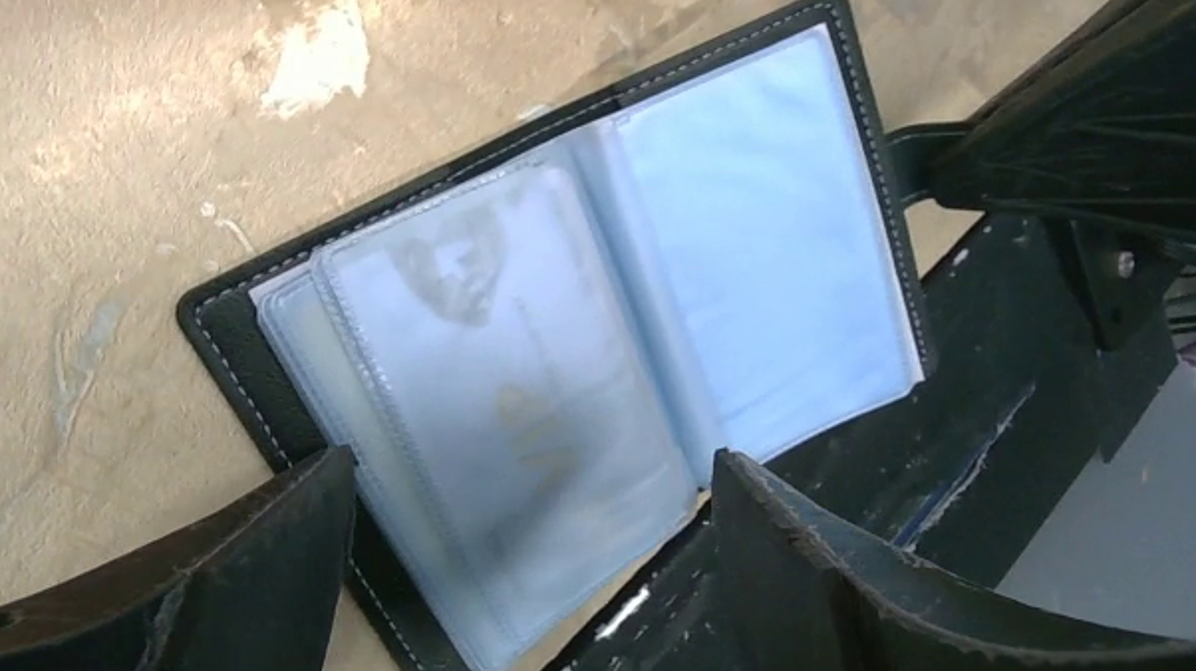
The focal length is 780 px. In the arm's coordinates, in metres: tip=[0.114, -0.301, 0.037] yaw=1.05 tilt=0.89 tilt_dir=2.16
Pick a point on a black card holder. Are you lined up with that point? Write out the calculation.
Black card holder: pixel (217, 312)
Where the gripper would land, going straight down: (498, 452)
Offset right in the picture ~ -0.053 m
Offset up in the picture ~ 0.030 m
Picture right, in the arm's axes = (cos(yaw), sin(yaw)) = (cos(1.05), sin(1.05)) = (0.498, 0.867)
Picture up, in the arm's axes = (-sin(yaw), cos(yaw)) = (-0.867, 0.498)
Move = offset right * picture right + offset up * picture up = -0.053 * (0.498, 0.867) + 0.030 * (-0.867, 0.498) = (-0.052, -0.031) m
Goal = tip + move = (0.114, -0.301) + (-0.052, -0.031) = (0.062, -0.332) m
Distance to move = sqrt((-0.052)**2 + (-0.031)**2) = 0.061 m
Lined up (within 0.02 m)? 0.061 >= 0.02, so no
